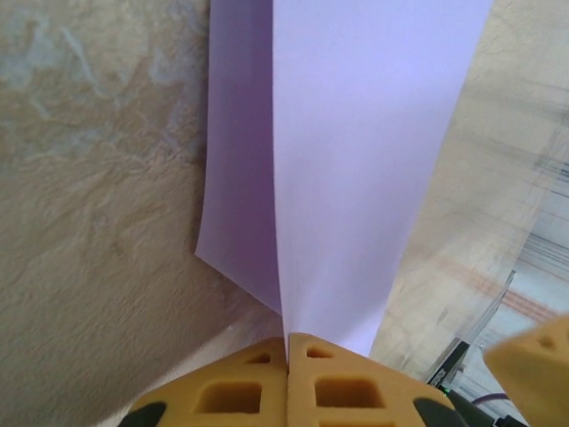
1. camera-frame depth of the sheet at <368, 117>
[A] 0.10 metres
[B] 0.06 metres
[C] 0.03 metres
A
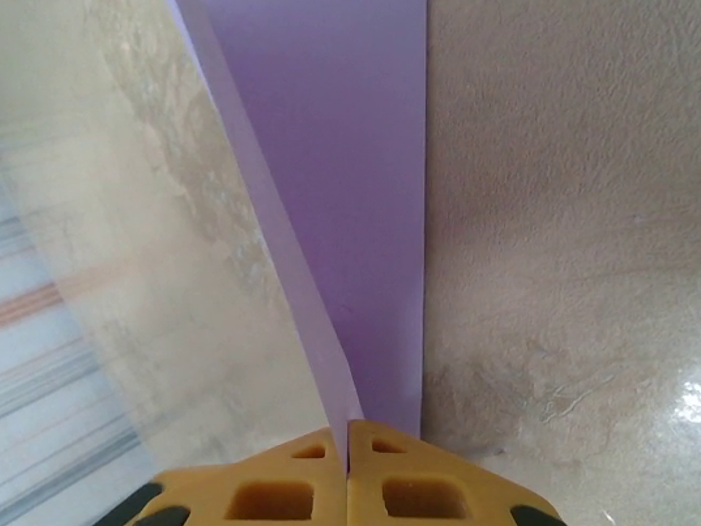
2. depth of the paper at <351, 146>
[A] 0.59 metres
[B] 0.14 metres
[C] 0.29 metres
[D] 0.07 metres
B
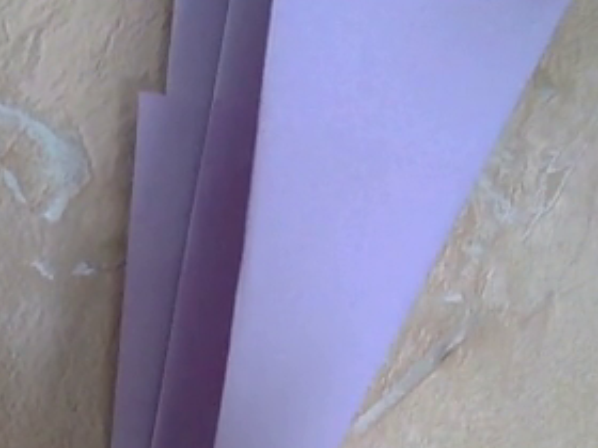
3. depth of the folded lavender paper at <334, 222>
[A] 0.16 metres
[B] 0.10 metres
B
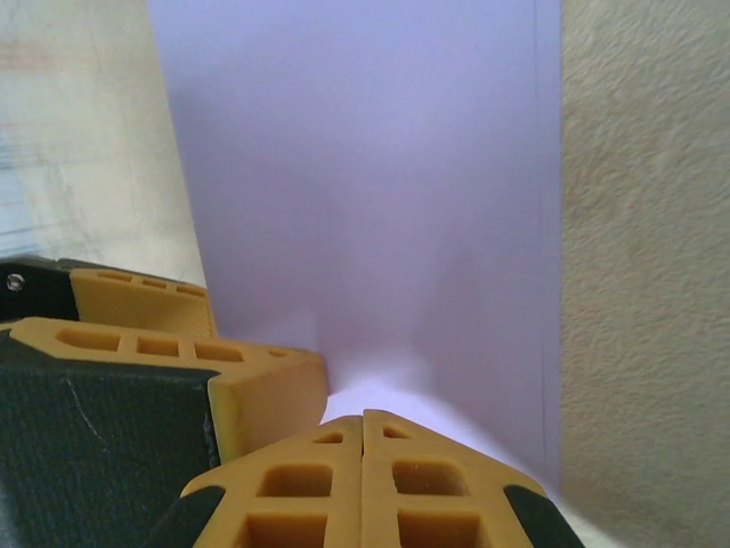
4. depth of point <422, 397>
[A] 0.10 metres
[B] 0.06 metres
A
